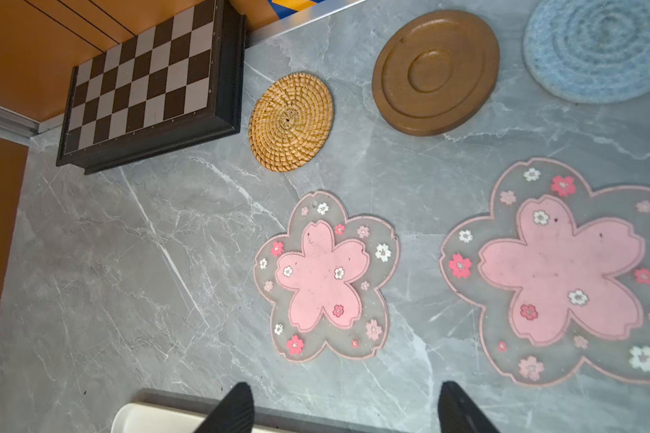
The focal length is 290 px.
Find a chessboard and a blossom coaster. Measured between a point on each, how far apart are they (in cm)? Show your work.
Chessboard: pixel (155, 93), depth ≈ 36.7 cm
Blossom coaster: pixel (571, 259), depth ≈ 20.4 cm
Difference in the image plane ≈ 44.0 cm
Depth difference = 36.7 - 20.4 = 16.3 cm
Straight-line distance = √(difference in the image plane² + depth difference²) = √(44.0² + 16.3²) = 46.9 cm
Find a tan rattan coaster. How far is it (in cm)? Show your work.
Position in the image: (290, 123)
Edge pixels: (258, 161), (323, 83)
Size in the image = √((323 - 258)² + (161 - 83)²) = 102 px
True size ≈ 10.6 cm
Distance = focal length · true size / size in the image = 290 · 10.6 / 102 = 30.1 cm
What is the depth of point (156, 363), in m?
0.34
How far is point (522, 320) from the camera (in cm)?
21.0
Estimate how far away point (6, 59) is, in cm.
44.8
